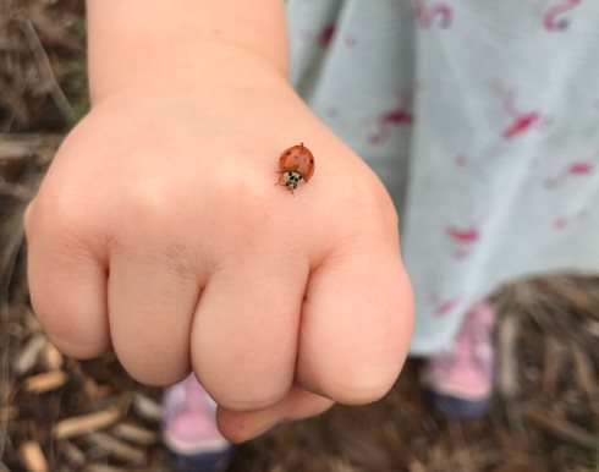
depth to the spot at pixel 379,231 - 366 mm.
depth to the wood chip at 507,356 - 840 mm.
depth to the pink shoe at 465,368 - 812 mm.
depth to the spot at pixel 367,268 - 357 mm.
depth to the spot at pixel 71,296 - 374 mm.
